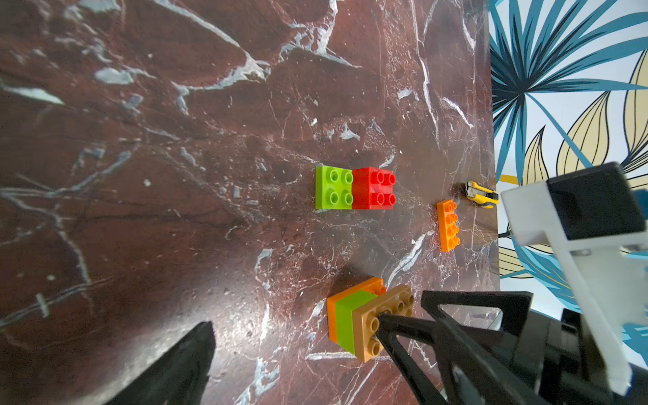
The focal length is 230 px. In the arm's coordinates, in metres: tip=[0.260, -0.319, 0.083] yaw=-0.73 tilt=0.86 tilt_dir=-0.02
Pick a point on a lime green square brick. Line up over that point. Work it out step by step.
Lime green square brick: at (334, 179)
Spot straight below the gripper: (252, 290)
Offset right in the picture ≈ 0.061 m
Offset up in the picture ≈ 0.072 m
Picture right, in the arm's axes = (cos(yaw), sin(yaw)) = (cos(-0.73), sin(-0.73)) = (0.745, -0.667)
Picture up, in the arm's axes = (-sin(yaw), cos(yaw)) = (0.667, 0.745)
Move = offset right × picture right + offset up × picture up = 0.061 × (0.745, -0.667) + 0.072 × (0.667, 0.745) = (0.093, 0.013) m
New position = tip + move = (0.260, -0.319) + (0.093, 0.013) = (0.353, -0.306) m
Distance to move = √(0.093² + 0.013²) = 0.094 m
Already lined up (within 0.02 m)? 0.094 ≥ 0.02, so no
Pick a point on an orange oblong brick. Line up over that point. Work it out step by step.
Orange oblong brick: at (449, 230)
Spot straight below the gripper: (252, 290)
Offset right in the picture ≈ 0.275 m
Offset up in the picture ≈ 0.025 m
Picture right, in the arm's axes = (cos(yaw), sin(yaw)) = (cos(-0.73), sin(-0.73)) = (0.745, -0.667)
Picture up, in the arm's axes = (-sin(yaw), cos(yaw)) = (0.667, 0.745)
Move = offset right × picture right + offset up × picture up = 0.275 × (0.745, -0.667) + 0.025 × (0.667, 0.745) = (0.222, -0.165) m
New position = tip + move = (0.260, -0.319) + (0.222, -0.165) = (0.482, -0.484) m
Distance to move = √(0.222² + (-0.165)²) = 0.277 m
Already lined up (within 0.02 m)? 0.277 ≥ 0.02, so no
